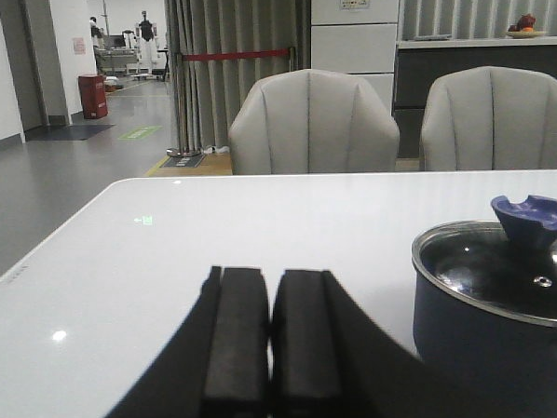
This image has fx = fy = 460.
Input: Please determine how far apart the pot at (x=499, y=333) and the spot at (x=120, y=217) are.
A: 57.4cm B: 108.9cm
Output: A: 57.4cm
Input: Please determine how far apart the spot at (x=251, y=382) and the spot at (x=554, y=353) are.
A: 28.4cm B: 87.6cm C: 153.8cm D: 49.9cm
Output: A: 28.4cm
Input: Please determine how far apart the spot at (x=231, y=291) and the spot at (x=343, y=133) are.
A: 28.6cm B: 267.7cm C: 60.3cm D: 127.1cm
Output: D: 127.1cm
Input: Please determine how far apart the spot at (x=537, y=114) and the spot at (x=450, y=101) are.
A: 50.5cm B: 24.1cm
Output: B: 24.1cm
Input: Could you estimate how far the pot at (x=499, y=333) is from the camera?
A: 85.4cm B: 30.5cm C: 51.0cm
Output: B: 30.5cm
Input: What's the camera depth reading for the spot at (x=450, y=101)?
A: 128.8cm B: 221.8cm
Output: A: 128.8cm
